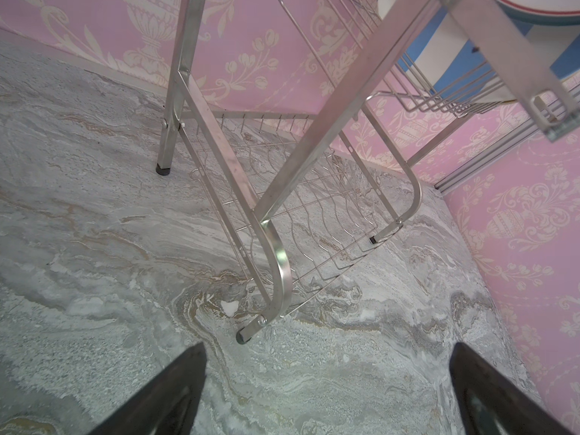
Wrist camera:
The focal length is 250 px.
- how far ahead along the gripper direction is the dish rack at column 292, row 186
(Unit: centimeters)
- 10.9 cm from the fingertips.
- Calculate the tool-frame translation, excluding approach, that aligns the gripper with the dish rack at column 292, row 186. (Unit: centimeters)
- Move the gripper 2.4 cm to the left and 2.2 cm up.
